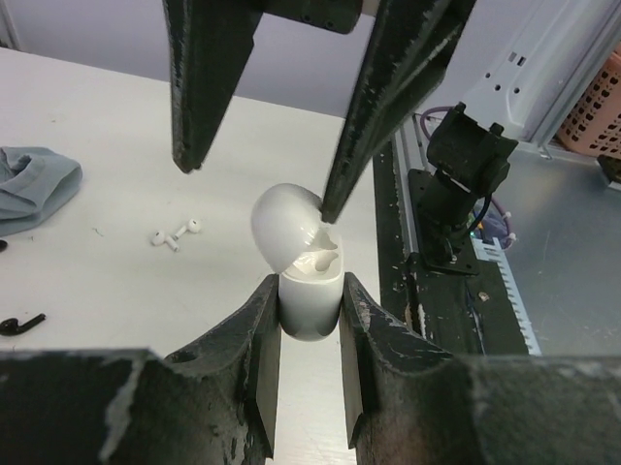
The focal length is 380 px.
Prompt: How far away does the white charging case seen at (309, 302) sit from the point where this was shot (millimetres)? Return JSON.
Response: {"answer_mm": 111}

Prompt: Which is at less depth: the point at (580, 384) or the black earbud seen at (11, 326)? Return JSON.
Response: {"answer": "point at (580, 384)"}

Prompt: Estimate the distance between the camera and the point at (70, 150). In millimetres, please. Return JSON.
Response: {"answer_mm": 477}

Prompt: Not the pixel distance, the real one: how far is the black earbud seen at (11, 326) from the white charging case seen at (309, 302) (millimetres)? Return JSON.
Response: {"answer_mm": 313}

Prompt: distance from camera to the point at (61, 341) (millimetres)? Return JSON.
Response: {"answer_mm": 307}

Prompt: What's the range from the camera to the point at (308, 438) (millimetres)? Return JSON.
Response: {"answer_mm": 291}

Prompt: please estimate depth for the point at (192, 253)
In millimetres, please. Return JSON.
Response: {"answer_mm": 398}

